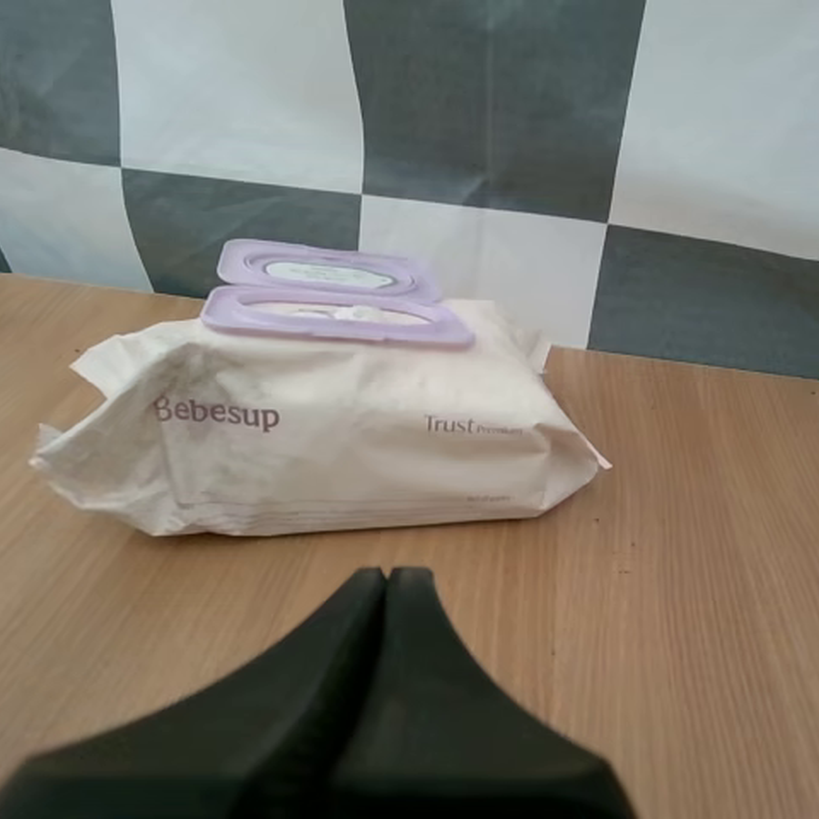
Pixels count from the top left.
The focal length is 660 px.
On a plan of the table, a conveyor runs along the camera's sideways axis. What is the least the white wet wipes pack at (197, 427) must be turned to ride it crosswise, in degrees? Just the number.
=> 84
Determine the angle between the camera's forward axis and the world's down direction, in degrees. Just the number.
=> 54
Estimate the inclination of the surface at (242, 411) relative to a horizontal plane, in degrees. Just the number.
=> 69
